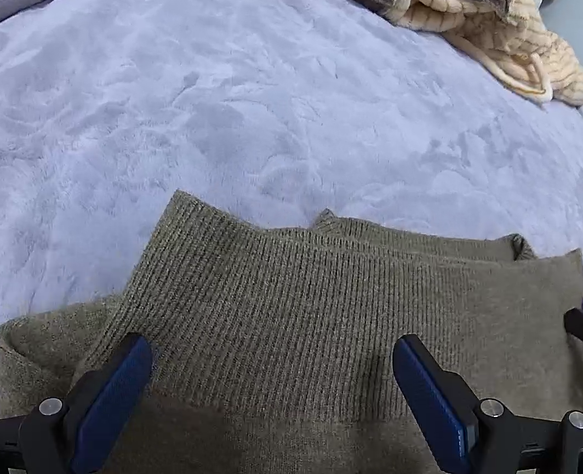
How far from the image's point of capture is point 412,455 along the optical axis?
111mm

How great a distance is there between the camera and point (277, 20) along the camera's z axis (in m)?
0.22

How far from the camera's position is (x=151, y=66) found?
15.2cm

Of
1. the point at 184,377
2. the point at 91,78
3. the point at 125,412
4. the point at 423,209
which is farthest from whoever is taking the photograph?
the point at 423,209

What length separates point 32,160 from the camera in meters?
0.11

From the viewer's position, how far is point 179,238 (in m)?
0.12

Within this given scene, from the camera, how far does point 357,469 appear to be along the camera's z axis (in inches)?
4.07

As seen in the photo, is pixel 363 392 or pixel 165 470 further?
pixel 363 392

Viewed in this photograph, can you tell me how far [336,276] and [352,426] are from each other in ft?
0.20

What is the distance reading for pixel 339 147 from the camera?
0.17m

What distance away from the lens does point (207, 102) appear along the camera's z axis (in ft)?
0.50

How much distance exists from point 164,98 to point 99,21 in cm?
9.8

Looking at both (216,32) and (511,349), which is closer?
(511,349)

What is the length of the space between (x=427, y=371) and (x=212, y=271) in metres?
0.08

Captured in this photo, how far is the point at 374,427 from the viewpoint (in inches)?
4.45

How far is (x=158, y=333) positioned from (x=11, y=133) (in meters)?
0.12

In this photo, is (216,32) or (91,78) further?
(216,32)

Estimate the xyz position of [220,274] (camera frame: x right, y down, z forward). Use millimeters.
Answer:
(-25, 13, 118)

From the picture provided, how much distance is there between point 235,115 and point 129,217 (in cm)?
7.1

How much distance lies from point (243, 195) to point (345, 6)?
24.5 cm

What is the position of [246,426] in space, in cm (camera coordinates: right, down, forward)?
(-1.5, 6.4, 10.1)

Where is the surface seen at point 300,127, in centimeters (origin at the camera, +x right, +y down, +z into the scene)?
(0.5, -5.6, 16.7)

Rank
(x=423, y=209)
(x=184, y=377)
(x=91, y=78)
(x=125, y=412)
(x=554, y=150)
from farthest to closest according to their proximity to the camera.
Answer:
(x=554, y=150), (x=423, y=209), (x=91, y=78), (x=184, y=377), (x=125, y=412)
